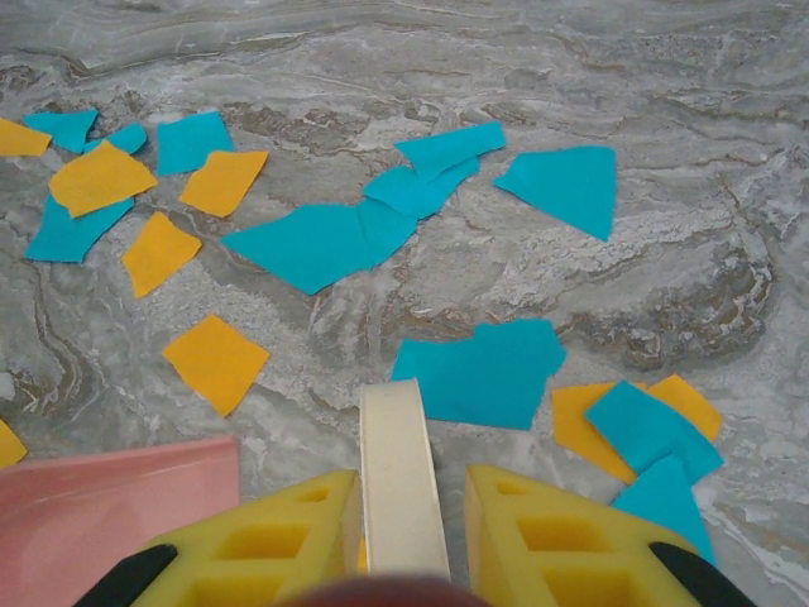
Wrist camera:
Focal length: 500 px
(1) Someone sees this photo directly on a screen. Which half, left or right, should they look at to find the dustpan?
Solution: left
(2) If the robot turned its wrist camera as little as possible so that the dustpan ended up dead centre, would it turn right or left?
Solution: left
